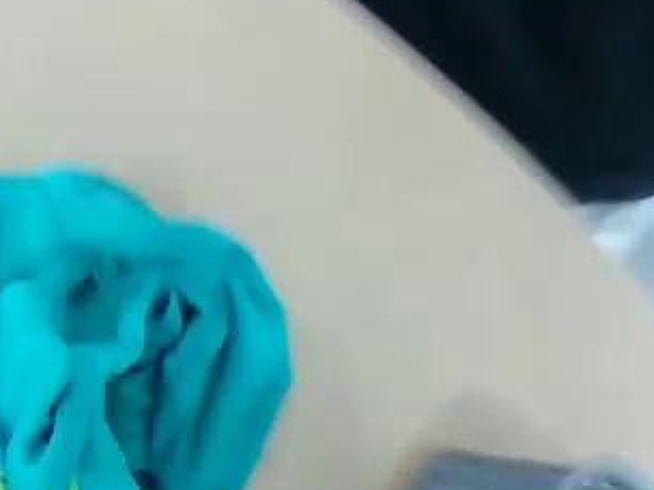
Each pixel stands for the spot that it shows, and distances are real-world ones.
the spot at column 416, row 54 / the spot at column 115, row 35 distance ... 19.9 cm
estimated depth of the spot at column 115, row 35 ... 34.8 cm
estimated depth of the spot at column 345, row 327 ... 37.2 cm
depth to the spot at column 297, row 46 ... 37.6 cm
